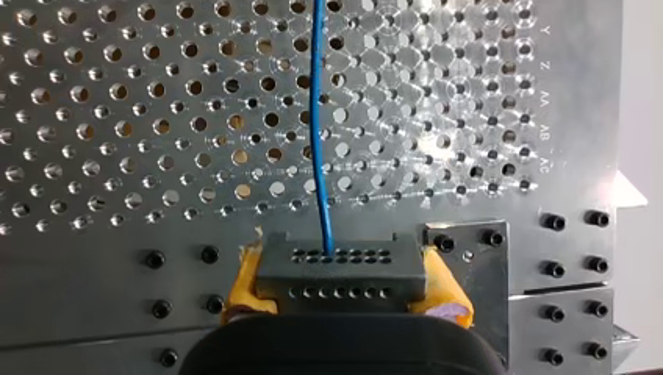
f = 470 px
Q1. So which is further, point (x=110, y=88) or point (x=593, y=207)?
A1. Point (x=593, y=207) lies farther out.

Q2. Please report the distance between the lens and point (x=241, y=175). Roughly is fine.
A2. 27 centimeters or so.

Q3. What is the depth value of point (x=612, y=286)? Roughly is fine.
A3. Close to 31 centimeters.

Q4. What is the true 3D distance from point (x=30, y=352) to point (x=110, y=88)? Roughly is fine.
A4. I'd say 16 centimeters.

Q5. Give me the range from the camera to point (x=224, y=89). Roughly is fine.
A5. About 26 centimeters.

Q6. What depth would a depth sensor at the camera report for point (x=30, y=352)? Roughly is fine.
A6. The depth is 27 centimeters.

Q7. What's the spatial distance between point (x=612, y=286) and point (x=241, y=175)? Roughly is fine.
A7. roughly 25 centimeters

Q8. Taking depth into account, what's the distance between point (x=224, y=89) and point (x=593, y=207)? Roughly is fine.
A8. Best guess: 24 centimeters.

